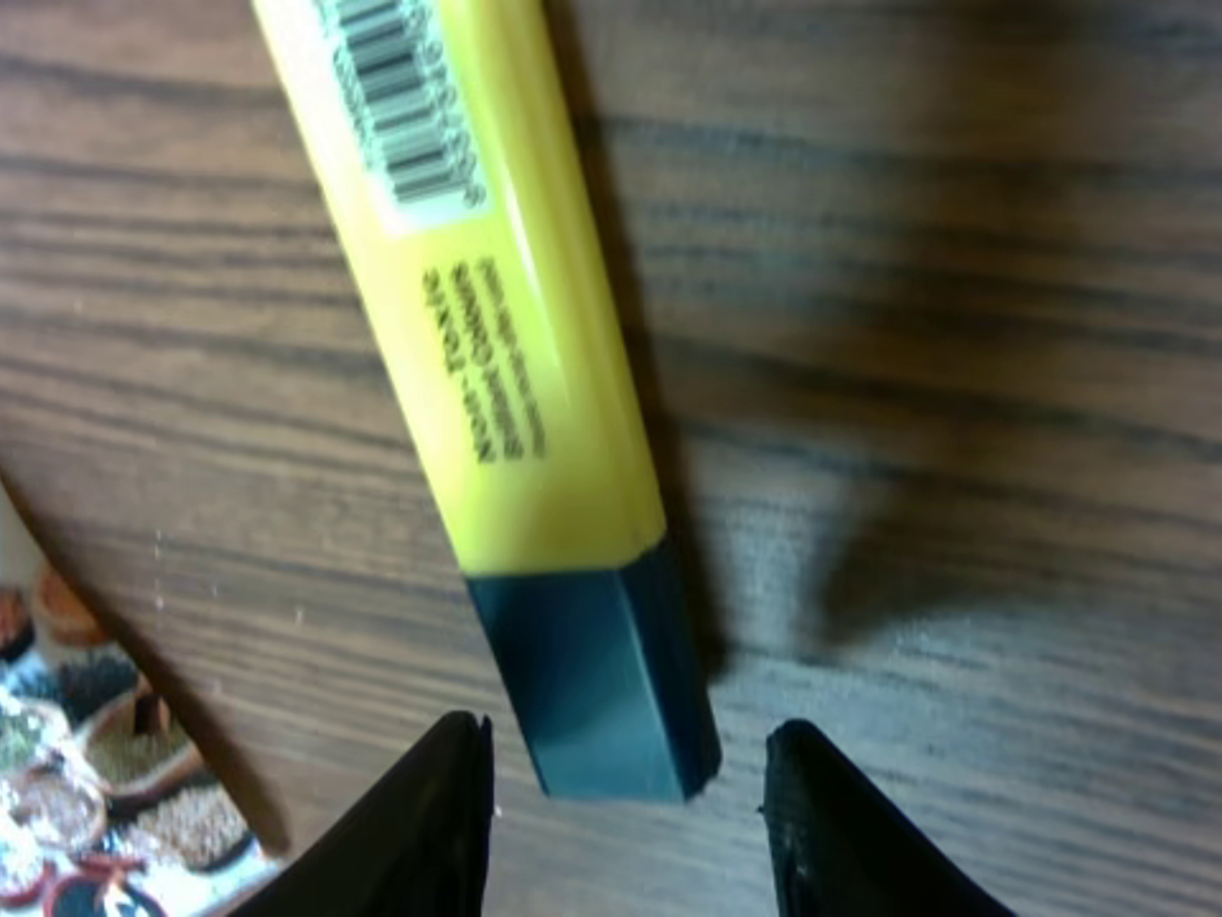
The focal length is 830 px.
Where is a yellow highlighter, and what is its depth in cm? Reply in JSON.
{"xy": [421, 80], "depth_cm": 7.0}
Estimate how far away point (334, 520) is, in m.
0.12
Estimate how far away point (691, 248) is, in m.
0.09
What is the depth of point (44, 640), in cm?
12.9
